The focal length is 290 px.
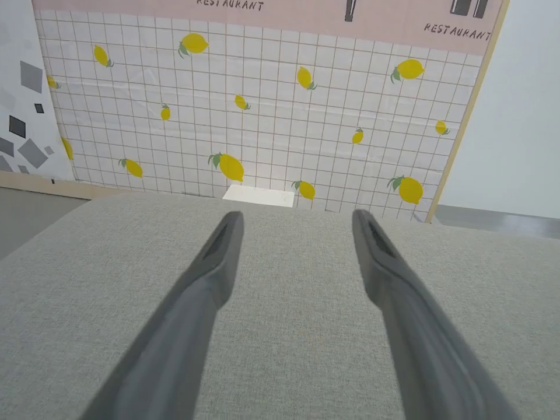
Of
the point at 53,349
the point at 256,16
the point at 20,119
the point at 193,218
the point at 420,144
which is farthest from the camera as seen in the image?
the point at 20,119

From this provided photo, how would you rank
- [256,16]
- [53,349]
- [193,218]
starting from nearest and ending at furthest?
[53,349] → [193,218] → [256,16]

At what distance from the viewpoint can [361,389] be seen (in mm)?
210

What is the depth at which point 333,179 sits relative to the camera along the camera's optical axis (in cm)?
94.2

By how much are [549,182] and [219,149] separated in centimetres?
123.8

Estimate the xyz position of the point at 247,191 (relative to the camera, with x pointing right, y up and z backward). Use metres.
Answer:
(-0.107, 0.063, -0.957)

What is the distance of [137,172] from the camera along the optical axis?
1016 millimetres

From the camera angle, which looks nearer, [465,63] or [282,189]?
[465,63]

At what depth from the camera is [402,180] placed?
35.97 inches

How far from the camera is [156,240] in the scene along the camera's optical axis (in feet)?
1.17

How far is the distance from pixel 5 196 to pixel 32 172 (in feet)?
0.55

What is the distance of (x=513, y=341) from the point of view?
25.1 centimetres

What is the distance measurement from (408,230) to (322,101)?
53.9 centimetres

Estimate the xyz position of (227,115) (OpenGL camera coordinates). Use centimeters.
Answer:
(-16.0, 29.3, -87.4)

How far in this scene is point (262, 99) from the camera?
2.752 feet

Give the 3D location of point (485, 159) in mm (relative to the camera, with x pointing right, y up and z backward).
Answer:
(759, 187, -1022)

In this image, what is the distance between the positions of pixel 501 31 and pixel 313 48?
1.995 ft

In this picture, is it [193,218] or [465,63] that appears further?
[465,63]

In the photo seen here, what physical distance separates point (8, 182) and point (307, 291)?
1.38 m

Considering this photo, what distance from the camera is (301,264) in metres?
0.33

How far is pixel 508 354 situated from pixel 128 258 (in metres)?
0.38

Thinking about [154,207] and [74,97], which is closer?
[154,207]

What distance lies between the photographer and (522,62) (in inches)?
33.64
